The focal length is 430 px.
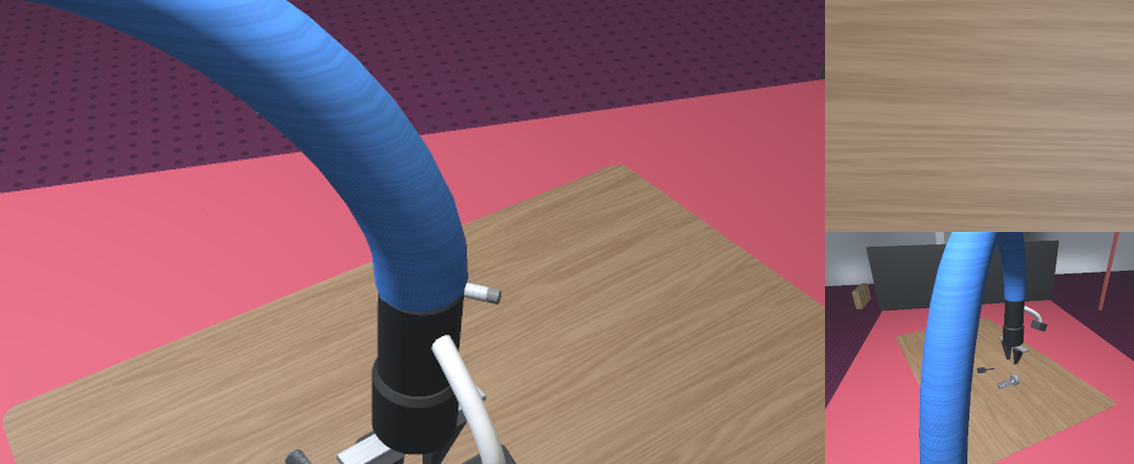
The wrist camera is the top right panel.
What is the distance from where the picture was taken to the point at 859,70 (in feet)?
0.440

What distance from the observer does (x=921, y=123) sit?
5.51 inches

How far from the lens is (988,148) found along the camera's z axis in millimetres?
142

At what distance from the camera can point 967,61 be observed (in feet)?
0.426

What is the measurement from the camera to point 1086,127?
13.6cm
